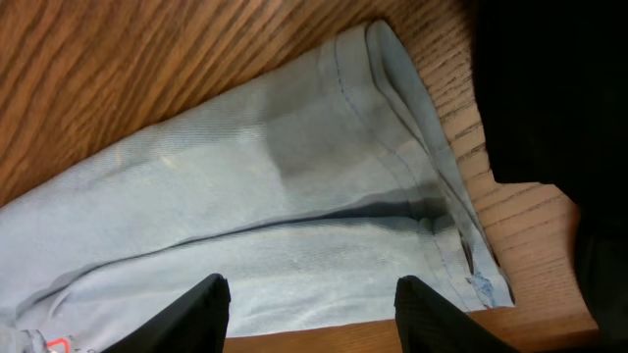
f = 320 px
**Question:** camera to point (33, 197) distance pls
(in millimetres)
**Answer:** 181mm

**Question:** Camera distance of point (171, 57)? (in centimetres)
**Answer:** 11.8cm

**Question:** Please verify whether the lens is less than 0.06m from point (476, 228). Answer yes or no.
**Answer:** no

